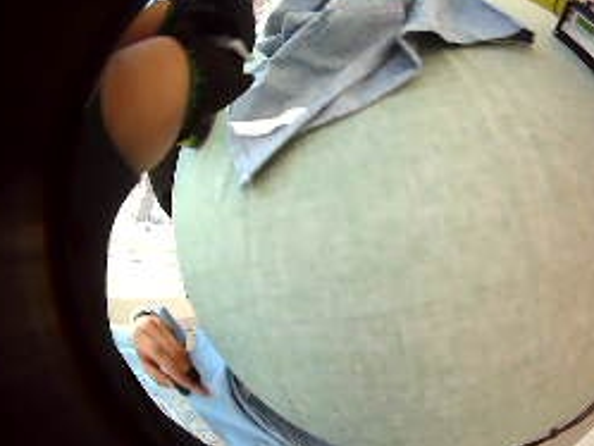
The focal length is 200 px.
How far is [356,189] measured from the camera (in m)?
0.129

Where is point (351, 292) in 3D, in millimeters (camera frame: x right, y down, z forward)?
(33, 46, 122)

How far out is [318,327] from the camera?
0.133 metres

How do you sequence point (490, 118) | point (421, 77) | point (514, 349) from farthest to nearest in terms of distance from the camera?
point (421, 77)
point (490, 118)
point (514, 349)

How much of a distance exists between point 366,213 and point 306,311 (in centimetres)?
8.5

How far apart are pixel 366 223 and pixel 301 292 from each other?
0.071 m

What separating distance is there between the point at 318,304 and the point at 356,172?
3.87 inches

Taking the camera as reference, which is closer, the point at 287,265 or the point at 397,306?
the point at 397,306

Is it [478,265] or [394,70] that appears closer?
[478,265]

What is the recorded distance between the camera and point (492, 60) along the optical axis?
65 mm

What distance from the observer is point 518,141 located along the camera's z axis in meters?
0.061

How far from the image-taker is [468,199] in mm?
85

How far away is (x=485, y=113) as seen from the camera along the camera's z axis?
77 mm

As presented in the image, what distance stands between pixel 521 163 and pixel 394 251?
0.362 ft

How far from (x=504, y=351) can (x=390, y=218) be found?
0.405ft

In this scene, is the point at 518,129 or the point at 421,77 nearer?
the point at 518,129

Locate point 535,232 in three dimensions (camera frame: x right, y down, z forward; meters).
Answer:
(0.138, 0.011, 0.053)

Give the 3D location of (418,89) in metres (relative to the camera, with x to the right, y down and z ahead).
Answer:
(0.089, -0.111, 0.111)

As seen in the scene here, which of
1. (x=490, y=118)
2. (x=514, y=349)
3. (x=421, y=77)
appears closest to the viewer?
(x=514, y=349)

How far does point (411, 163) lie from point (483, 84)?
0.103 m

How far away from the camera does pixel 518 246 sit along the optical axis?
0.199 feet

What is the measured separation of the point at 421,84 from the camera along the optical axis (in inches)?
4.34

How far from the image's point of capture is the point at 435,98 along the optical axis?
10.3 cm
